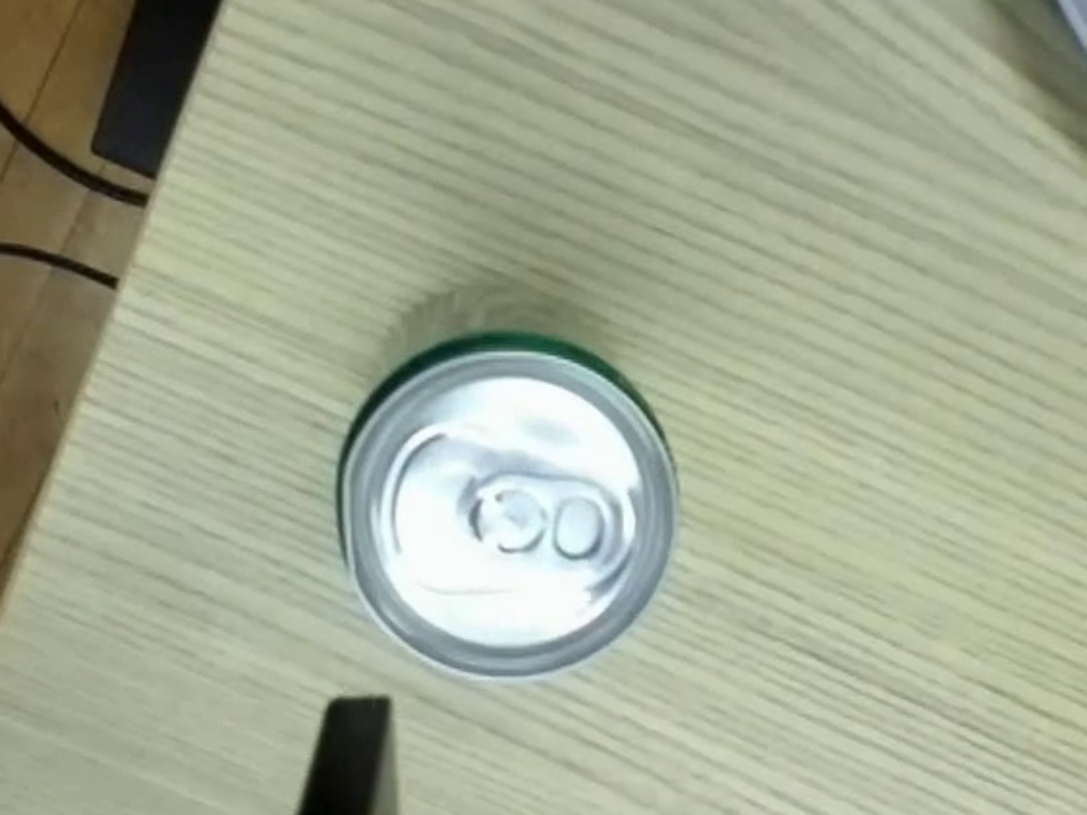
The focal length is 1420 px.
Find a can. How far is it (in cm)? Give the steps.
Position in the image: (510, 481)
Endpoints: (508, 331), (508, 676)
Size in the image = 676 - 331 = 345 px
Physical size ≈ 5.6 cm
Depth = focal length × physical size / size in the image = 1420 × 5.6 / 345 = 23.0 cm
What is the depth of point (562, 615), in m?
0.230
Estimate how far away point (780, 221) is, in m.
0.313
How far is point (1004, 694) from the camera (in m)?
0.346
